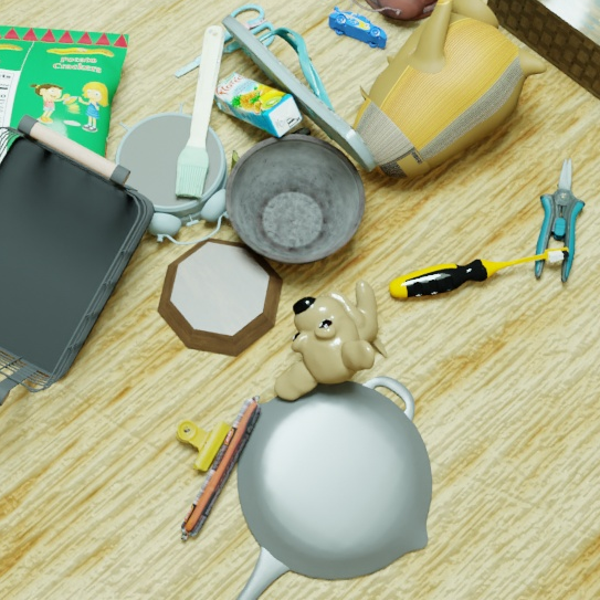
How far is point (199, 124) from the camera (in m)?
1.098
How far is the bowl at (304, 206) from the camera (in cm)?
107.9
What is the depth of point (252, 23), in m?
1.180
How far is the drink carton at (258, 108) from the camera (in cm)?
110.9
